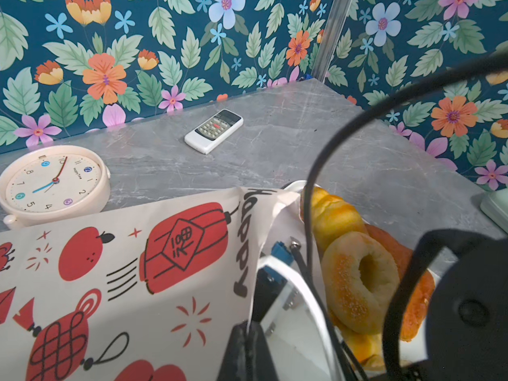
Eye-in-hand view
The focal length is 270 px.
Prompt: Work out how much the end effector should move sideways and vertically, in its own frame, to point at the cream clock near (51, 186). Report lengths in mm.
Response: left 259 millimetres and down 72 millimetres

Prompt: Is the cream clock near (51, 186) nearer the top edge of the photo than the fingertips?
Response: yes

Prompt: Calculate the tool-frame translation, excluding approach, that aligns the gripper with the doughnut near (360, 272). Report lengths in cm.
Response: right 12.5 centimetres and down 12.7 centimetres

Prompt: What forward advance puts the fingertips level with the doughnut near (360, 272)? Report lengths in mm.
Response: approximately 164 millimetres

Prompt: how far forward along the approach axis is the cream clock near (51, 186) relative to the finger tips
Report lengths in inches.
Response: approximately 10.3 inches

